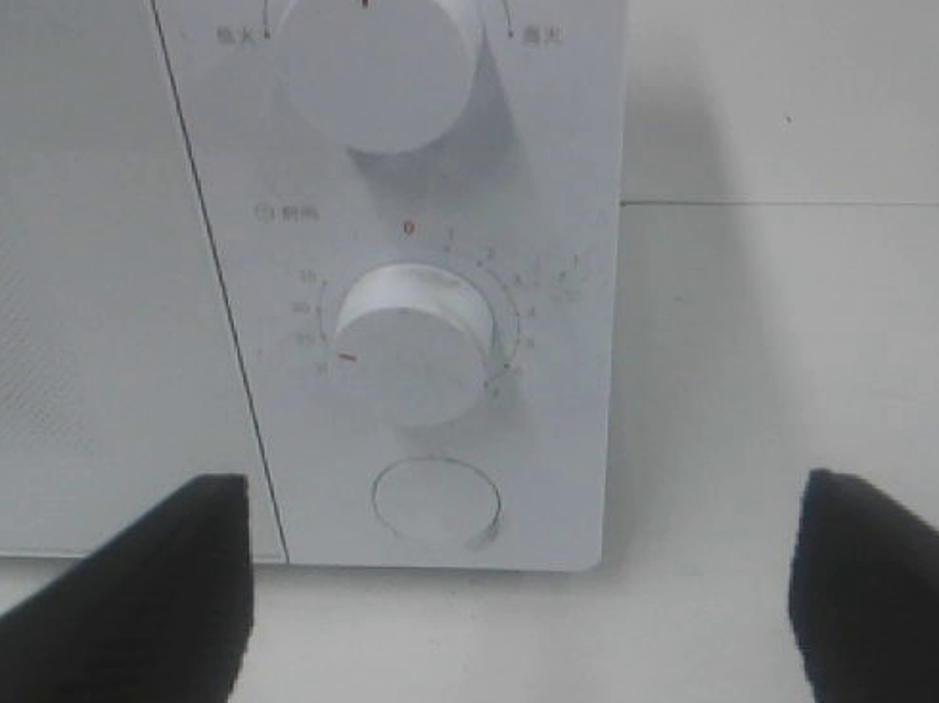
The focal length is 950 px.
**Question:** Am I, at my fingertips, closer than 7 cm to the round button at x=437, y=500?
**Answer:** nope

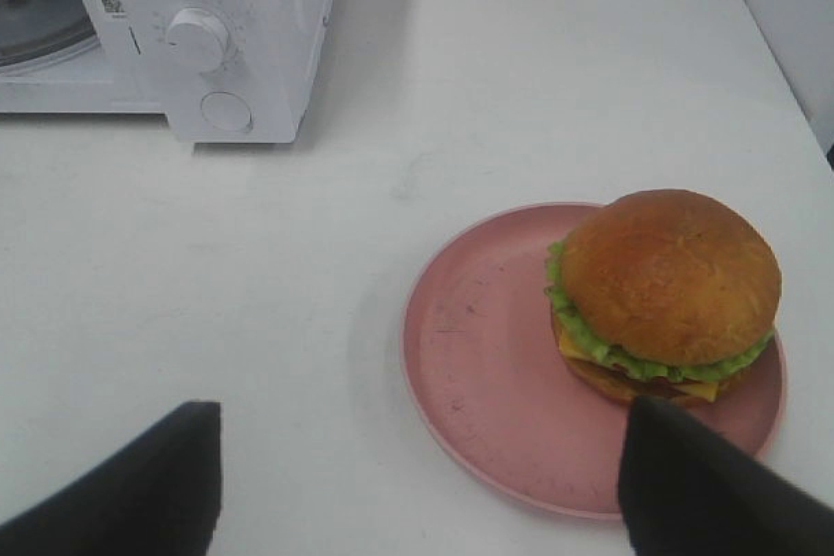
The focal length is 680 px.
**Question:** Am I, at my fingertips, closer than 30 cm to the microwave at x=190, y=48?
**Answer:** nope

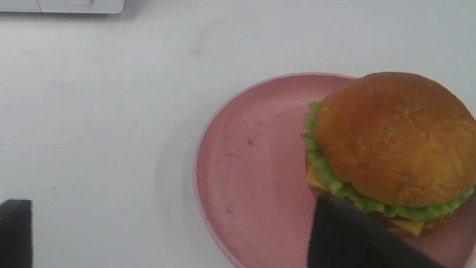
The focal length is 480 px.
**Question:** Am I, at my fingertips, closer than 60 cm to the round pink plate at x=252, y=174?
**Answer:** yep

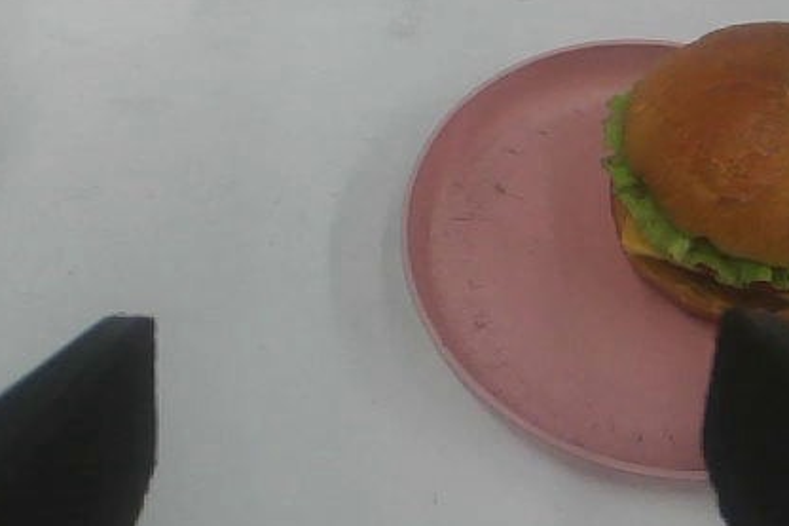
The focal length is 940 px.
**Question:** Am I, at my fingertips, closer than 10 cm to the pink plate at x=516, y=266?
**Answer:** nope

